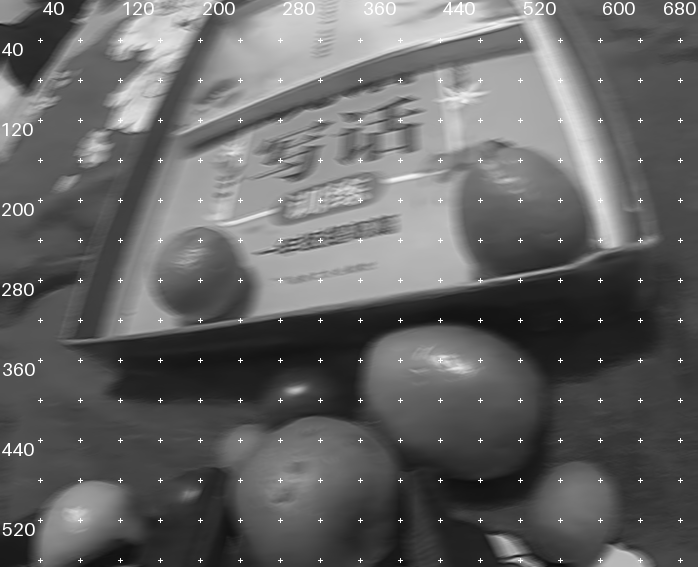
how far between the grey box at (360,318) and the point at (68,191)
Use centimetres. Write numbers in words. Twenty-nine centimetres
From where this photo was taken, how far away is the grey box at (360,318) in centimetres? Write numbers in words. Fifteen centimetres
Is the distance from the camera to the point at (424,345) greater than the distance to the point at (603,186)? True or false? False
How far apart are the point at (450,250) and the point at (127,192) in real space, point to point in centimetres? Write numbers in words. Seventeen centimetres
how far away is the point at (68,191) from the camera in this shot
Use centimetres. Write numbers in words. Thirty-three centimetres
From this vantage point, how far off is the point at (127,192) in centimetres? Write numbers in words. Twenty-five centimetres
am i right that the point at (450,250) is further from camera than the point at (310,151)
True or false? False
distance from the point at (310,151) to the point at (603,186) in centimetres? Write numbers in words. Fourteen centimetres
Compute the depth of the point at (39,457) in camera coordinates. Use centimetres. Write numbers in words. Twenty-one centimetres
